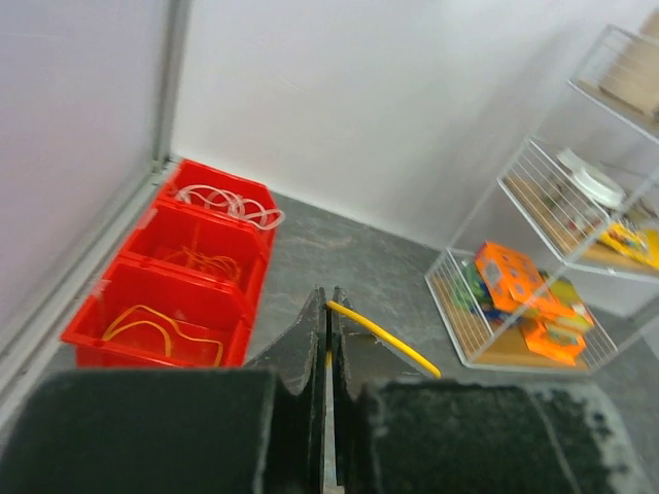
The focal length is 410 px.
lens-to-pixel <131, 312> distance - 488 mm
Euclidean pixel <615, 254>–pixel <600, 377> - 336 mm
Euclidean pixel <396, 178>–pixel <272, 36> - 344 mm
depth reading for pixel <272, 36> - 667 mm
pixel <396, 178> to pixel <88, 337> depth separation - 430 mm
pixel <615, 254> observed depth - 569 mm
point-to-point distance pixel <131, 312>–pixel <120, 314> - 11 mm
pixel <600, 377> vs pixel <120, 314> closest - pixel <120, 314>
